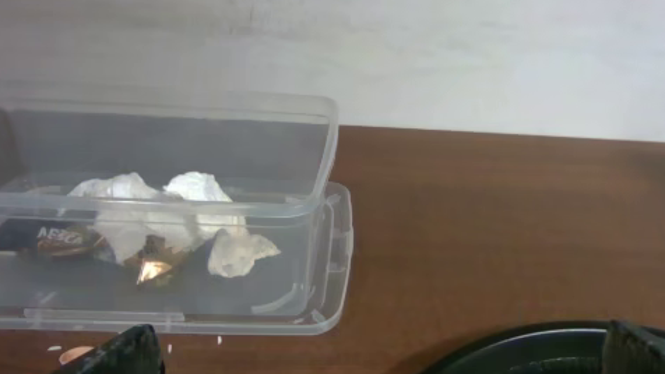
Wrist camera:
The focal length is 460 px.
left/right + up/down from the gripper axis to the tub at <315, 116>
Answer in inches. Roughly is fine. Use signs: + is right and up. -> [-3, -2]
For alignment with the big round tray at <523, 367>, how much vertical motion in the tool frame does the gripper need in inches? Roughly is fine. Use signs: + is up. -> -7
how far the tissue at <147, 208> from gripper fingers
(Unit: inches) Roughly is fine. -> 8
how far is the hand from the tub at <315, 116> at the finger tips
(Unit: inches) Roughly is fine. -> 13
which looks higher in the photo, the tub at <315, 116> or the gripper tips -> the tub at <315, 116>
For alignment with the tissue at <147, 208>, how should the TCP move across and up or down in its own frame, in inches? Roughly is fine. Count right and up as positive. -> [-5, -2]
